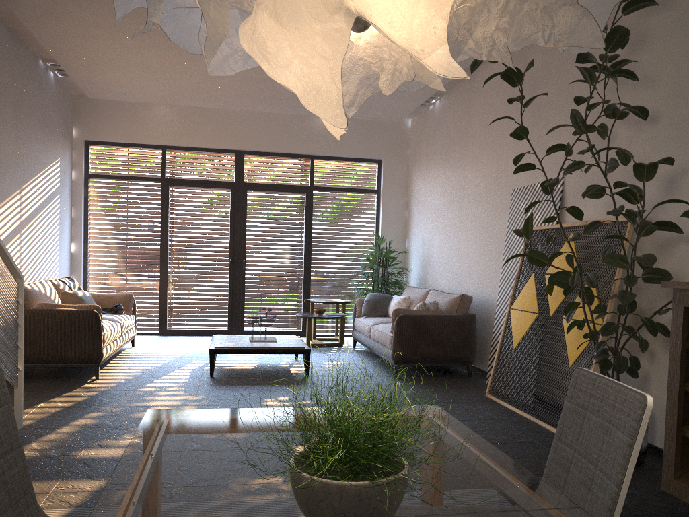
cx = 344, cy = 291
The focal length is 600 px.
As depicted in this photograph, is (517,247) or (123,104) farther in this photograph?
(123,104)

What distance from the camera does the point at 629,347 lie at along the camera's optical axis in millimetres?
4270

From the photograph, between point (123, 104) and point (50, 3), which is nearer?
point (50, 3)

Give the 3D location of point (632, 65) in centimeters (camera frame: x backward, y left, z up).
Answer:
(-431, -208, 163)

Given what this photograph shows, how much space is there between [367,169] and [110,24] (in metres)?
4.85

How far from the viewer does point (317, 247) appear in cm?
968

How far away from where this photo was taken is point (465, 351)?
6465 mm

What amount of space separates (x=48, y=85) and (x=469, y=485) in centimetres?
800

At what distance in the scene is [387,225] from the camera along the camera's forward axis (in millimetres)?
9689

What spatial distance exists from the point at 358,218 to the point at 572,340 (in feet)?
18.7

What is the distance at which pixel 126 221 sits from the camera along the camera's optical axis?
9099 millimetres

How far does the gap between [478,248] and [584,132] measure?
331 centimetres

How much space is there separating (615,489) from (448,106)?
722cm

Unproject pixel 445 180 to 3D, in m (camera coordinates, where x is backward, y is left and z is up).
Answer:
(-8.03, -1.36, 1.49)

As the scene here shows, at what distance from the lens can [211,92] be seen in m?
7.94

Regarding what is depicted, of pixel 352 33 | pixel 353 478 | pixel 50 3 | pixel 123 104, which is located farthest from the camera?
pixel 123 104

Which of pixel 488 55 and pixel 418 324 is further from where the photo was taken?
pixel 418 324

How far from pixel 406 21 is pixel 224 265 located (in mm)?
8632

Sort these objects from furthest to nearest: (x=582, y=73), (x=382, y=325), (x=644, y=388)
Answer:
1. (x=382, y=325)
2. (x=644, y=388)
3. (x=582, y=73)

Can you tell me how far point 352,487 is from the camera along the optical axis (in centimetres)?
107

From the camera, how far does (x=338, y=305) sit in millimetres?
9427

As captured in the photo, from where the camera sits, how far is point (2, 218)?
613cm

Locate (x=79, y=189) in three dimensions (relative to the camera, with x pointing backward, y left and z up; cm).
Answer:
(-879, 392, 150)
